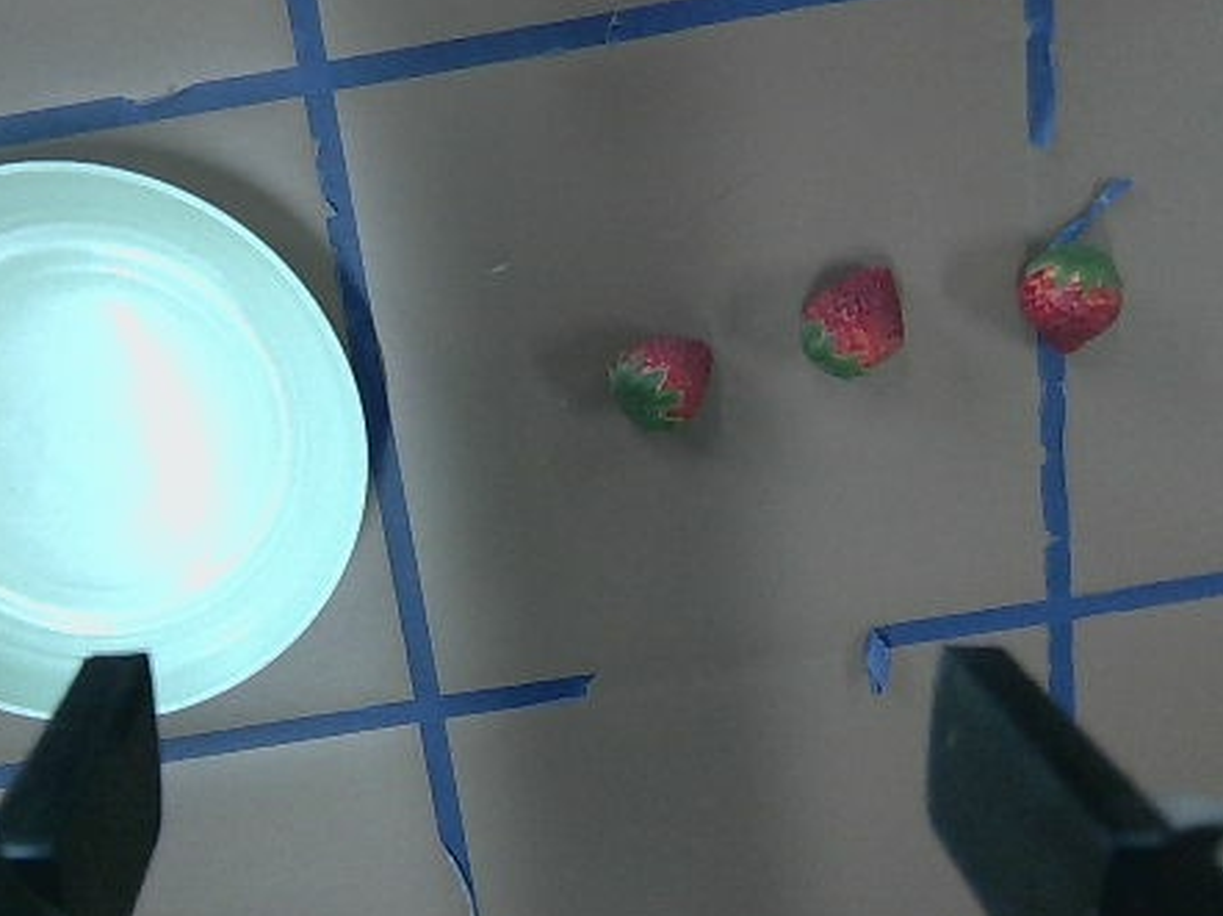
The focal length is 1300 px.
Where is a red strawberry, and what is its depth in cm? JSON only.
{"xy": [657, 374], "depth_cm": 42.8}
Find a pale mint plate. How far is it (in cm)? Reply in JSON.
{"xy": [73, 430], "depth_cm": 45.2}
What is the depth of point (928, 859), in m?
0.51
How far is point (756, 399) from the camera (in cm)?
46.0
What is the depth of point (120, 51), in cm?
42.2
